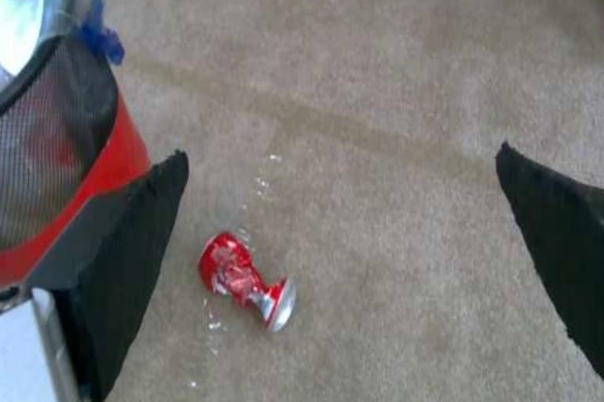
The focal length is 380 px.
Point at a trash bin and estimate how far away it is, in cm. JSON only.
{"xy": [107, 153], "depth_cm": 34.0}
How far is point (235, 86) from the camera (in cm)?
69.0
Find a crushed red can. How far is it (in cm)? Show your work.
Location: (245, 280)
Opposite edges: (204, 251), (293, 309)
Apparent size = sqrt((293 - 204)^2 + (309 - 251)^2) = 106 px
Physical size: about 11.7 cm
Depth = focal length * physical size / apparent size = 380 * 11.7 / 106 = 41.9 cm
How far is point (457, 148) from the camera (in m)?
0.607
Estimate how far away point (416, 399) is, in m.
0.412
